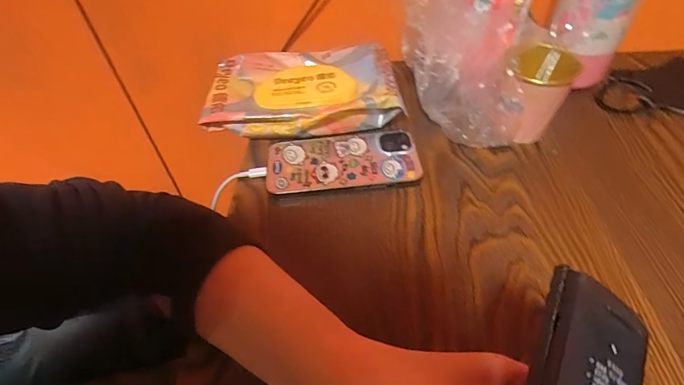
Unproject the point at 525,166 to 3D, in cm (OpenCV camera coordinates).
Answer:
(17.6, -2.4, 37.0)

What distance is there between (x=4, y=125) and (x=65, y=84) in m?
0.185

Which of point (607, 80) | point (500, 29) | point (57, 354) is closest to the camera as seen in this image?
point (500, 29)

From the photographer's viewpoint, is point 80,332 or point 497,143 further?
point 80,332

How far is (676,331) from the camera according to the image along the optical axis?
25.8cm

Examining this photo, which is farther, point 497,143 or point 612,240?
point 497,143

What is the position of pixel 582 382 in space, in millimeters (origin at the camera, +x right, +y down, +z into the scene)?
(82, 65, 131)

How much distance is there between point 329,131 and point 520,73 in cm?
18.8

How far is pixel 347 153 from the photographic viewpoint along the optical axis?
1.261 ft

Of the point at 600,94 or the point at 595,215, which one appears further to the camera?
the point at 600,94

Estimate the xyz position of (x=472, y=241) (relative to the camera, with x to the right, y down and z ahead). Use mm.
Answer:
(107, 40, 316)

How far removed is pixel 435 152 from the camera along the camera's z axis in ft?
1.252

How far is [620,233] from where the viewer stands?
0.312 m

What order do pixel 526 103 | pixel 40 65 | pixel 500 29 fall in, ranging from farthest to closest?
pixel 40 65 → pixel 500 29 → pixel 526 103

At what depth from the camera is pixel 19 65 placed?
2.103ft

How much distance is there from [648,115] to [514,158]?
0.160 m

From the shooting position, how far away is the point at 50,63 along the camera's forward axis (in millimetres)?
628

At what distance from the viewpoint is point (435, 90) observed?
0.402 metres

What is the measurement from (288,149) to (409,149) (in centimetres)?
12.5

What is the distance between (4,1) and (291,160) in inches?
21.72

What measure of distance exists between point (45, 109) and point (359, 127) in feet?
2.125

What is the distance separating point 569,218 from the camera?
325 millimetres

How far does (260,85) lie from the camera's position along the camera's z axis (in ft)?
1.430
